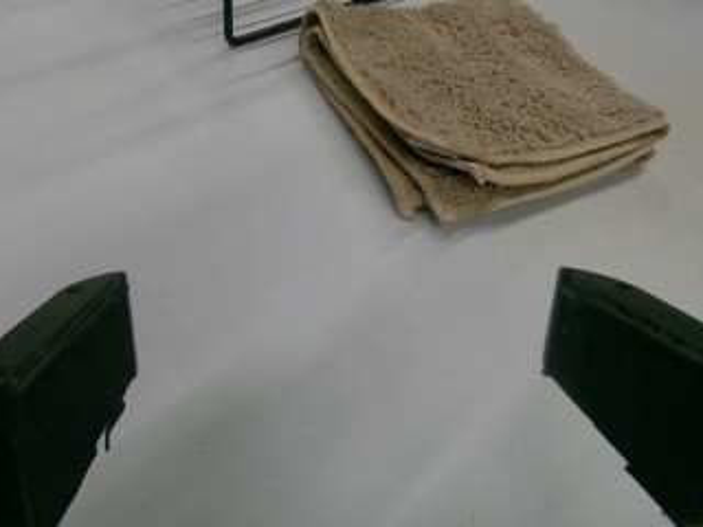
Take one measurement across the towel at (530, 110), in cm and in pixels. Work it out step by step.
True size ≈ 14.3 cm
Edge pixels: (337, 110), (660, 110)
Apparent size = 660 - 337 = 323 px
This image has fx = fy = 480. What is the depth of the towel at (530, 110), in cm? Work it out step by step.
Distance = focal length × true size / apparent size = 480 × 14.3 / 323 = 21.3 cm
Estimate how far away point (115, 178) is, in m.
0.180
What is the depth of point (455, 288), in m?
0.165
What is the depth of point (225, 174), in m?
0.187
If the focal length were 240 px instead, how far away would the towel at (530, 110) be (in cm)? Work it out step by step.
Distance = focal length × true size / apparent size = 240 × 14.3 / 323 = 10.6 cm
